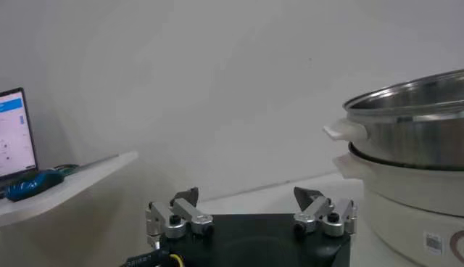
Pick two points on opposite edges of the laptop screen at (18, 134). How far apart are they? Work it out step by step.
Actual size: about 24.1 cm
Endpoints: (18, 88), (18, 172)
Size in the image = 172 - 88 = 84 px
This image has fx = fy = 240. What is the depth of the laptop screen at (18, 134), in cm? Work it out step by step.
Distance = focal length * actual size / size in the image = 240 * 24.1 / 84 = 68.9 cm
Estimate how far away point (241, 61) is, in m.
0.66
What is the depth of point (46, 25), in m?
0.69
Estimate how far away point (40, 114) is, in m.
0.75
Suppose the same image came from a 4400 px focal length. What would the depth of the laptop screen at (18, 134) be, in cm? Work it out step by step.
Distance = focal length * actual size / size in the image = 4400 * 24.1 / 84 = 1262.4 cm
